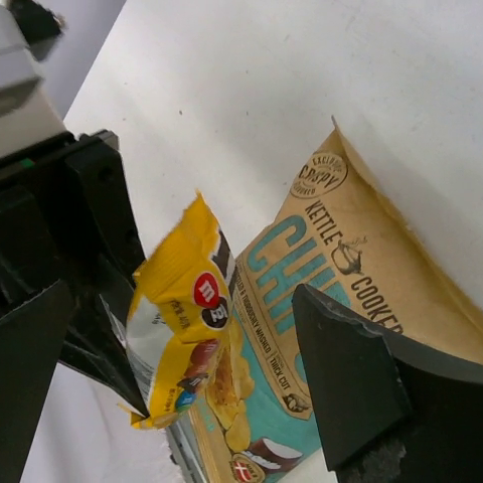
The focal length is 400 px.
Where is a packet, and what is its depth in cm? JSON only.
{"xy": [178, 322], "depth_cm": 14.2}
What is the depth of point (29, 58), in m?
0.12
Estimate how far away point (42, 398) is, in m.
0.12
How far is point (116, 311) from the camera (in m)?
0.20
